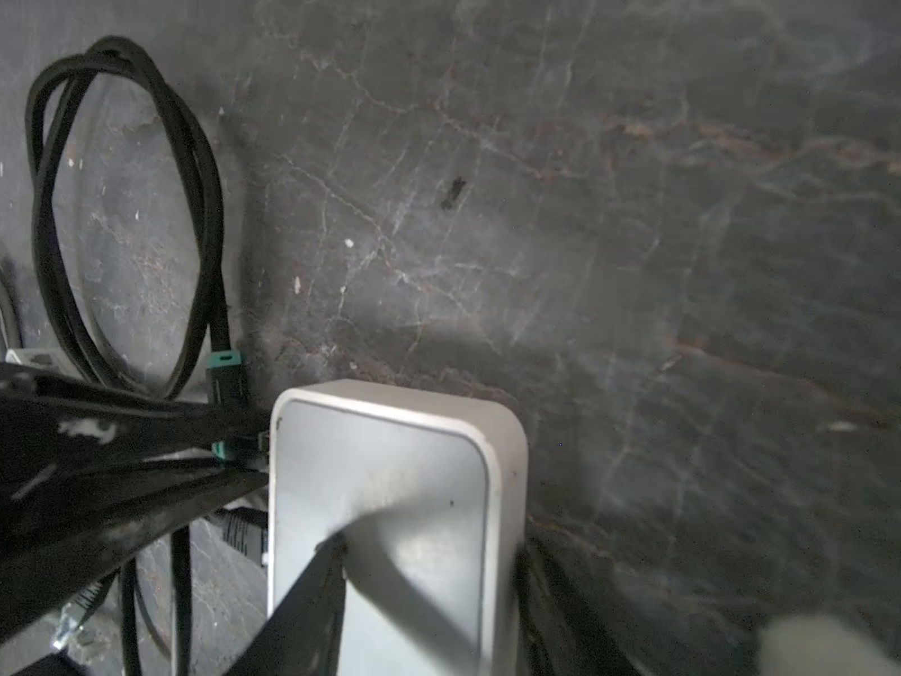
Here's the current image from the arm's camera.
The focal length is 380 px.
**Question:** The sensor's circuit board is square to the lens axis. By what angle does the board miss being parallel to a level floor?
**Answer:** 26 degrees.

